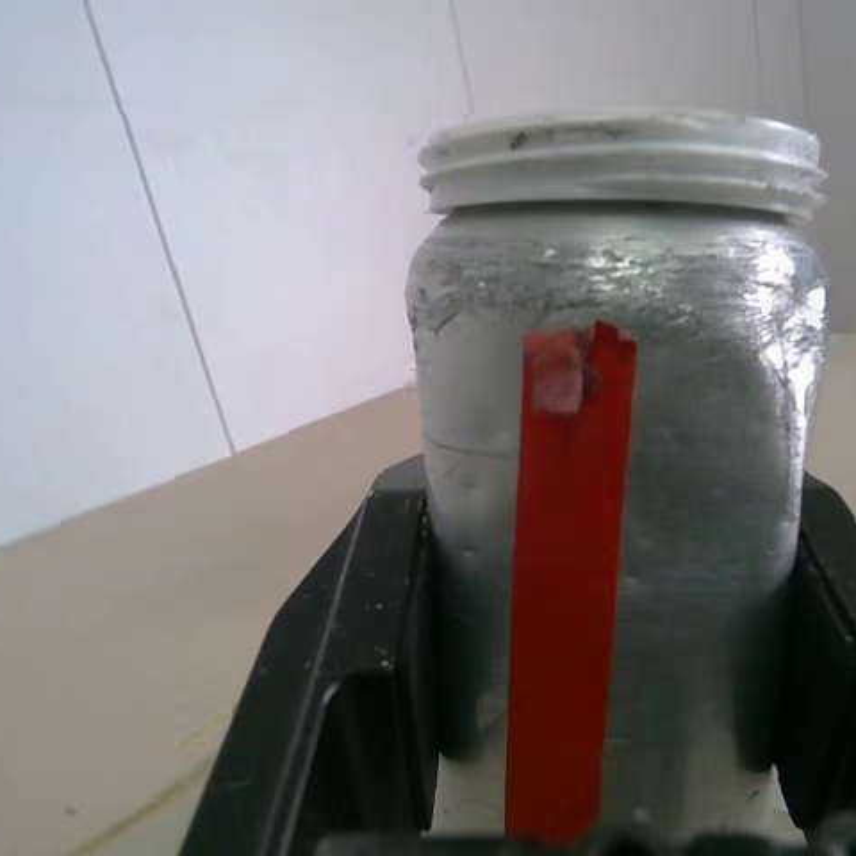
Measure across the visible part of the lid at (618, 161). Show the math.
Real size ≈ 3.7 cm
Edges: (419, 158), (817, 165)
Size in the image = √((817 - 419)² + (165 - 158)²) = 398 px
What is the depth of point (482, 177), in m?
0.06
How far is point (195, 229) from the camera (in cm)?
62.7
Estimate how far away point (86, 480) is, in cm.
56.5
